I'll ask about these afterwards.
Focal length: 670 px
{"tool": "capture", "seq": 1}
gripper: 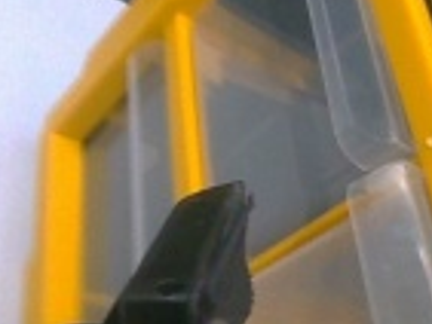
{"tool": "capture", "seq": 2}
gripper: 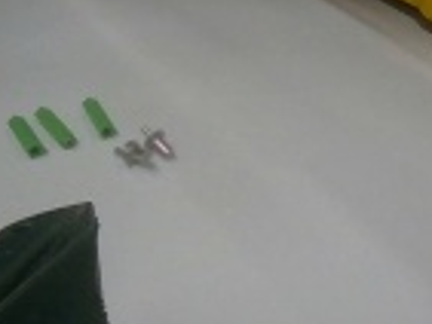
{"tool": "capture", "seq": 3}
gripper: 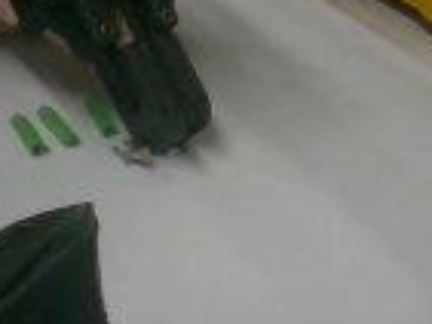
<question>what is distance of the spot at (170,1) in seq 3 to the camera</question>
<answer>0.278 metres.</answer>
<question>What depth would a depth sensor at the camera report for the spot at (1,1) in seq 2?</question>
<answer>It's 0.385 metres away.</answer>
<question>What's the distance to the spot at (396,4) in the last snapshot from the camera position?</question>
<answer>0.377 metres from the camera.</answer>
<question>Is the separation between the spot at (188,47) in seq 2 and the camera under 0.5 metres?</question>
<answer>Yes.</answer>
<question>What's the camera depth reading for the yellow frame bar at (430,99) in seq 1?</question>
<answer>About 0.151 metres.</answer>
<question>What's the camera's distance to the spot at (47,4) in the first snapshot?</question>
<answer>Looks like 0.400 metres.</answer>
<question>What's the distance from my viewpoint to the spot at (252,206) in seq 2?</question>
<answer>Around 0.245 metres.</answer>
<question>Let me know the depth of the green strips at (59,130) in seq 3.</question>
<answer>It's roughly 0.287 metres from the lens.</answer>
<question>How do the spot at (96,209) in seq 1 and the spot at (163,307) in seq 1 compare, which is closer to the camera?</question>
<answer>I'd say the spot at (163,307) in seq 1.</answer>
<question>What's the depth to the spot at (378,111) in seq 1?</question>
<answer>I'd say 0.157 metres.</answer>
